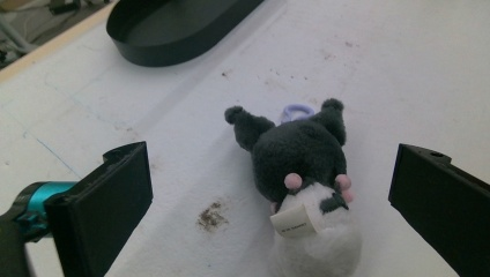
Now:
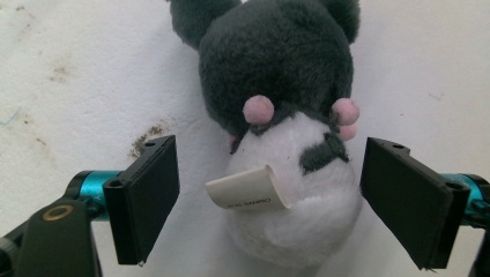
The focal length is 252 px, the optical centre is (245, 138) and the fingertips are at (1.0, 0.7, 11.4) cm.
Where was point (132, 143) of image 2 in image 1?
[199, 215]
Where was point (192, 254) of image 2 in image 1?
out of view
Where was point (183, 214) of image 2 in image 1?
[236, 267]
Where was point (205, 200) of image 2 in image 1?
[253, 255]
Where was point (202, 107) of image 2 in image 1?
[250, 188]
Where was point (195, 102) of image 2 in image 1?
[244, 185]
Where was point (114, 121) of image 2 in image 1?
[187, 200]
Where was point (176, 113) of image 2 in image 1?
[230, 193]
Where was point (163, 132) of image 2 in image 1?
[221, 206]
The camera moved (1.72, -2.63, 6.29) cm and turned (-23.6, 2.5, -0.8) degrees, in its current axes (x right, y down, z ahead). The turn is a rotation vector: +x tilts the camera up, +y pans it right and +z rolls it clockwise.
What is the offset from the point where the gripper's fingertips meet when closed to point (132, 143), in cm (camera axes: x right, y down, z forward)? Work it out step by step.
Same point in image 1: (199, 215)
Lens distortion: small
With the camera's turn undone = (199, 215) rotated by (23.6, -2.5, 0.8) degrees = (189, 108)
Disparity in x = 189 − 132 = 57 px
Pixels from centre = 189 − 245 = -56 px
Depth = (focal length × move right − pixels from centre × move ahead) / disparity = (252 × 1.72 − (-56) × 6.29) / 57 = (433.44 − (-352.24)) / 57 = 785.68 / 57 = 13.8 cm
Right of the camera = (x − centre x) × depth / focal length = (132 − 245) × 13.8 / 252 = -6.2 cm
Down from the camera = (y − centre y) × depth / focal length = (143 − 138) × 13.8 / 252 = 0.3 cm
Offset = (right, down, depth) − fingertips = (-6.2, 0.3, 13.8) − (1.0, 0.7, 11.4) = (-7.2, -0.4, 2.4) cm
Between the fingers? no
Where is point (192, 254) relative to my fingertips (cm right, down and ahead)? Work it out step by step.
Same point in image 1: out of view, so can't triangulate
Depth by eye ≈ 12.5 cm
Right of the camera = (x − centre x) × depth / focal length = (192 − 245) × 12.5 / 252 = -2.6 cm
Down from the camera = (y − centre y) × depth / focal length = (254 − 138) × 12.5 / 252 = 5.8 cm
Offset = (right, down, depth) − fingertips = (-2.6, 5.8, 12.5) − (1.0, 0.7, 11.4) = (-3.6, 5.1, 1.1) cm
Between the fingers? no
